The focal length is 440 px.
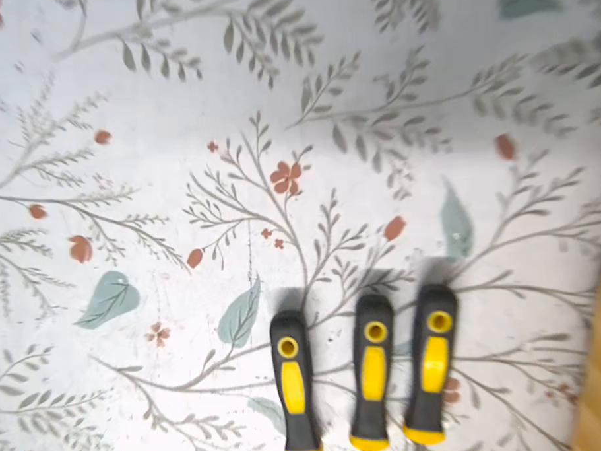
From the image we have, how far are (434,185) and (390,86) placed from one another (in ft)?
0.132

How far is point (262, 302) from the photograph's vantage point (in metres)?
0.192

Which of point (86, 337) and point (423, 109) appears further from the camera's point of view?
point (86, 337)

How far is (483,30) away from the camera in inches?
6.86

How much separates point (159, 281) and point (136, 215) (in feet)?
0.095

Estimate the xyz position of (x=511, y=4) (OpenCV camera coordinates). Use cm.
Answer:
(7.8, -7.6, 17.2)

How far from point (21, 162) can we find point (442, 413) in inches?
8.16

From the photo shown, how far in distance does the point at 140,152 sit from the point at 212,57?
0.048 metres

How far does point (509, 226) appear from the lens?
0.180m

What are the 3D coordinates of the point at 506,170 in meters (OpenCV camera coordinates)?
(0.081, -0.020, 0.178)

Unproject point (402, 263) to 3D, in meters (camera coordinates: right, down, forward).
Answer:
(0.042, 0.015, 0.185)

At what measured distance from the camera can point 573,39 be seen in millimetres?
172

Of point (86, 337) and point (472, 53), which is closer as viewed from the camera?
point (472, 53)

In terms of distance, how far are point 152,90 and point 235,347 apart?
0.109 m

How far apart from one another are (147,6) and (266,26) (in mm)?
50

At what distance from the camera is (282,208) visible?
0.187 meters

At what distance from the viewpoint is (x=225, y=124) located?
18.6cm

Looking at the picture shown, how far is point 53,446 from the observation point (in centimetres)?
20.8

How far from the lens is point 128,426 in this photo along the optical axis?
0.203 meters

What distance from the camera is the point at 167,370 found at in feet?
0.651
